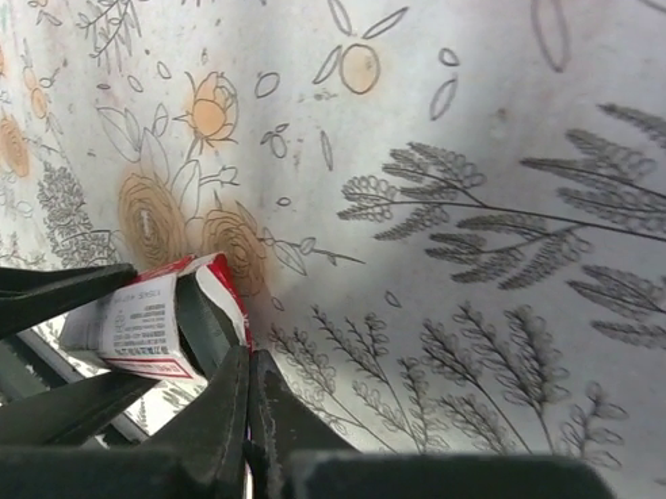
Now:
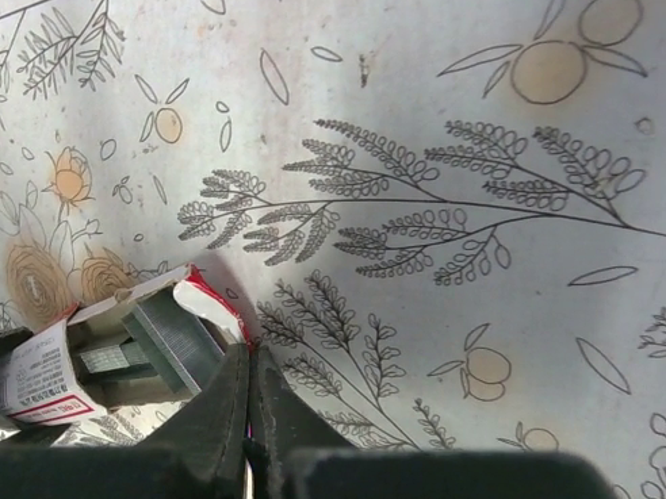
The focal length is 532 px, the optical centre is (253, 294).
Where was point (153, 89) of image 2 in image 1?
[349, 16]
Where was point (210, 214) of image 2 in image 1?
[390, 197]
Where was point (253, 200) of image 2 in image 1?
[459, 195]
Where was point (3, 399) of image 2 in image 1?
[98, 341]
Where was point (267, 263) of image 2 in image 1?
[455, 277]
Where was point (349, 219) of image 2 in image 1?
[607, 256]
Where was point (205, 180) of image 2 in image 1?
[394, 152]
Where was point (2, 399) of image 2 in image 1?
[97, 341]
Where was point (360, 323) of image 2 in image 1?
[572, 389]
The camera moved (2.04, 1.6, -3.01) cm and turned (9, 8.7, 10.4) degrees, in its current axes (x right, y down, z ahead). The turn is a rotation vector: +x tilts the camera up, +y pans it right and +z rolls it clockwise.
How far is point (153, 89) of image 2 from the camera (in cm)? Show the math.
In image 1: (349, 16)
Lens distortion: small
Without the rotation = (349, 16) rotated by (-9, -8.7, -10.4) degrees = (223, 112)
Parallax in x = 223 - 153 = 70 px
Pixels from centre = 223 - 253 = -30 px
Depth = (focal length * move right - pixels from centre * move ahead) / parallax = (532 * 2.04 - (-30) * (-3.01)) / 70 = (1085.28 - 90.3) / 70 = 994.98 / 70 = 14.2 cm
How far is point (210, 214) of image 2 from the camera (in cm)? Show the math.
In image 1: (390, 197)
Lens distortion: small
Without the rotation = (390, 197) rotated by (-9, -8.7, -10.4) degrees = (294, 268)
Parallax in x = 294 - 210 = 84 px
Pixels from centre = 294 - 253 = 41 px
Depth = (focal length * move right - pixels from centre * move ahead) / parallax = (532 * 2.04 - 41 * (-3.01)) / 84 = (1085.28 - (-123.41)) / 84 = 1208.69 / 84 = 14.4 cm
